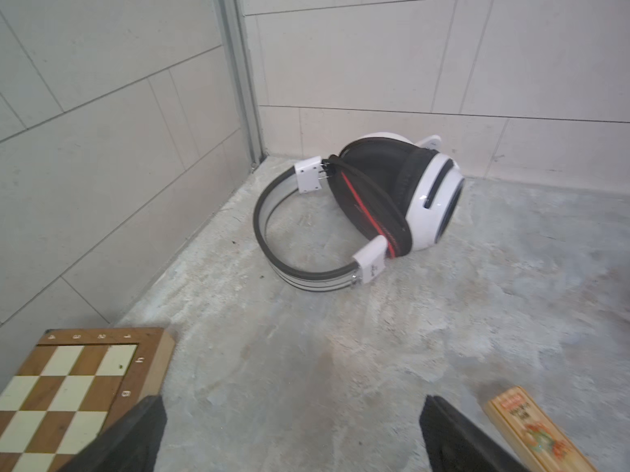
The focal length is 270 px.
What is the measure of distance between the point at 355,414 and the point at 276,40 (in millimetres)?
487

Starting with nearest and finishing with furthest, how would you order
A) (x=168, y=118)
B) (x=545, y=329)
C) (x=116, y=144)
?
1. (x=545, y=329)
2. (x=116, y=144)
3. (x=168, y=118)

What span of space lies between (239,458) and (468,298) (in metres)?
0.245

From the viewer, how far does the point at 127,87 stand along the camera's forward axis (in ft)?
1.040

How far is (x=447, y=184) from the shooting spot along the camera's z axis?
0.272m

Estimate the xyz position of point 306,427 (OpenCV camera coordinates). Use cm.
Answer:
(-0.7, 13.9, 20.4)

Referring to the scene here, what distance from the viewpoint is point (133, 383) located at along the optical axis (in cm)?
20.2

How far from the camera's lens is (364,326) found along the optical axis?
0.865 feet

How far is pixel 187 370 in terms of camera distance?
23.7 cm

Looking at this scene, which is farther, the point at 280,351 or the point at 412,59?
the point at 412,59

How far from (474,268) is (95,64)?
0.454 meters

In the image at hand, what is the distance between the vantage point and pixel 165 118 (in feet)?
1.213

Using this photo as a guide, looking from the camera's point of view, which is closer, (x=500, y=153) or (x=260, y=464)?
(x=260, y=464)

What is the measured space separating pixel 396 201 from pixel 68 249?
0.351 meters

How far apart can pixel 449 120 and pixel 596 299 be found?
27.1 centimetres

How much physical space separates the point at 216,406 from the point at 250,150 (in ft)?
1.468

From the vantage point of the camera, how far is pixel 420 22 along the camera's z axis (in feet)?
1.236

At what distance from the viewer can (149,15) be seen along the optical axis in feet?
1.082

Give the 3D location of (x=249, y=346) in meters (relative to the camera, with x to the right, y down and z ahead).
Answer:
(-0.064, 0.100, 0.252)

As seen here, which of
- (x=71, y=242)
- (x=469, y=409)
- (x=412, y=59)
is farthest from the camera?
(x=412, y=59)

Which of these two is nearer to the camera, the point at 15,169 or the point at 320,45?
the point at 15,169

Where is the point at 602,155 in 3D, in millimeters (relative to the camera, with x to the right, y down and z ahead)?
(370, -97, 397)

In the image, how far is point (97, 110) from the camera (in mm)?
289
